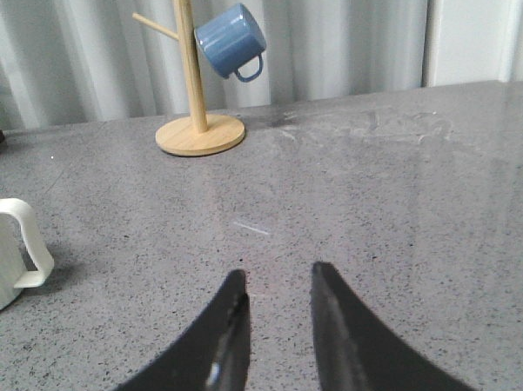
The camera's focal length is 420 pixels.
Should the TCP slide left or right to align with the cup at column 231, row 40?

Left, as far as I can tell.

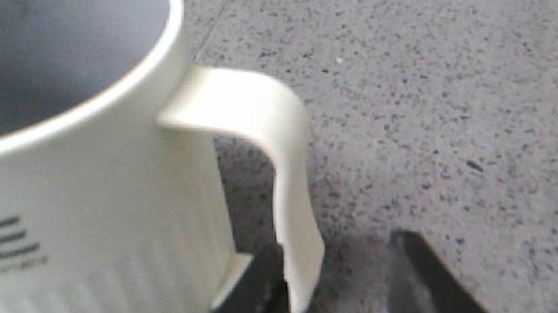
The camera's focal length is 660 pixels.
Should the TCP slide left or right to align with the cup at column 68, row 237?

Left, as far as I can tell.

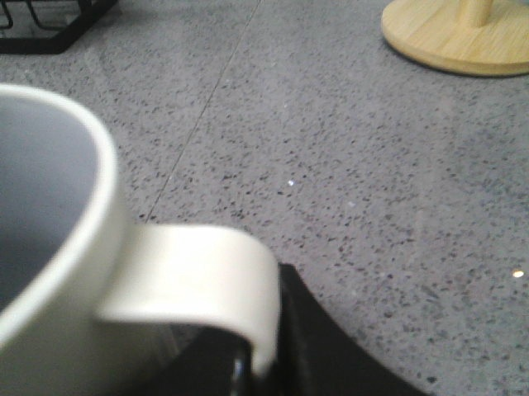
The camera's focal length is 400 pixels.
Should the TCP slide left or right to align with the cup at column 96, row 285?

Left, as far as I can tell.

